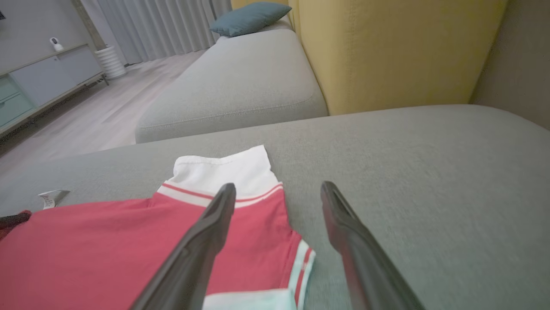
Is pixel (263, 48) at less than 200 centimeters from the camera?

yes

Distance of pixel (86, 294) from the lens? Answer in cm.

The depth is 19.0 centimeters.

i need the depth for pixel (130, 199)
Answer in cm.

28.0 centimeters, roughly.

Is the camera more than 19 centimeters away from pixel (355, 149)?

yes

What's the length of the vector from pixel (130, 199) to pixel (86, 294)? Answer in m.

It comes to 0.121 meters.

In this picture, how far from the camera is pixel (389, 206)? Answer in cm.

It's roughly 21.2 centimeters from the lens.

